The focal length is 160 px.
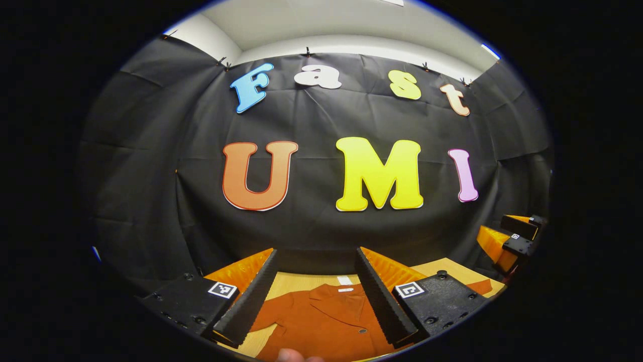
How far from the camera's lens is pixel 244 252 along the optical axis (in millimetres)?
583

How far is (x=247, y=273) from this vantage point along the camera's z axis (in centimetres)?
9.1

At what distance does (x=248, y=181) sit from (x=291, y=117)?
1.085 feet

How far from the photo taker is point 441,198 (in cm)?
53.4

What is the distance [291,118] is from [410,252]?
0.799m

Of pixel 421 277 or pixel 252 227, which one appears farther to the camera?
pixel 252 227

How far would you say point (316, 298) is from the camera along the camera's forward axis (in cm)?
41.4

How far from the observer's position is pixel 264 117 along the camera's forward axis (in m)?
0.589

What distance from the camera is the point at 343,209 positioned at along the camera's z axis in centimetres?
55.4

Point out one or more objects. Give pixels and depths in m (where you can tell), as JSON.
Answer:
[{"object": "wooden table", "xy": [302, 281], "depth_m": 0.545}, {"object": "rust-orange buttoned garment", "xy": [321, 321]}]

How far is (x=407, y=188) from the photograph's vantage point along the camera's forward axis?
1.793 feet

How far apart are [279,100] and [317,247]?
2.295ft

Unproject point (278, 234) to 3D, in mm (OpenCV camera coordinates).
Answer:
(-156, 209, 555)

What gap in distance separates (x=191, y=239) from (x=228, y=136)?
0.573m

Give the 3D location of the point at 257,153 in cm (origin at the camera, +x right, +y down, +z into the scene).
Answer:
(-24.1, -13.5, 57.6)

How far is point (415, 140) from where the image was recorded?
1.875 ft

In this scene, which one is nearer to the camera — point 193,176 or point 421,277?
point 421,277
